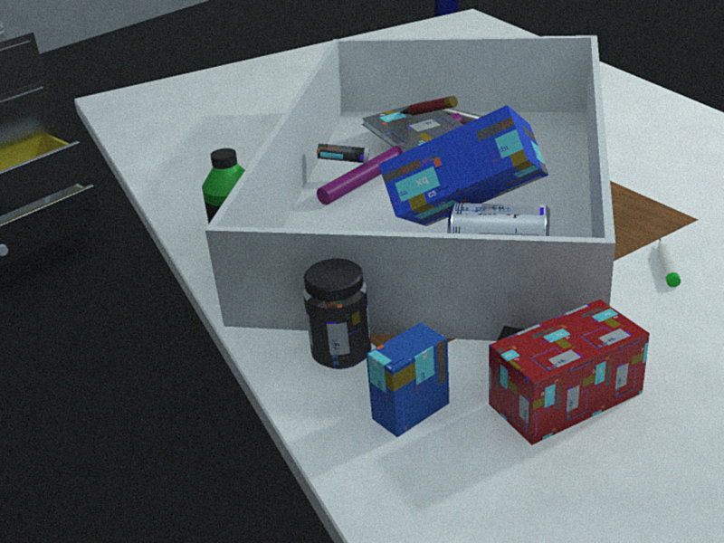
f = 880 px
* **camera range to the spot at (x=426, y=29):** 70.1 in.
* **the jar at (x=337, y=313) to the box at (x=463, y=166) dist:** 9.2 in.
* **the battery at (x=343, y=153) camera distance:** 47.0 in.
* **the marker at (x=668, y=264) / the battery at (x=343, y=153) distance:** 17.8 in.
* **3D distance between the spot at (x=373, y=371) and the spot at (x=426, y=29):** 45.9 in.
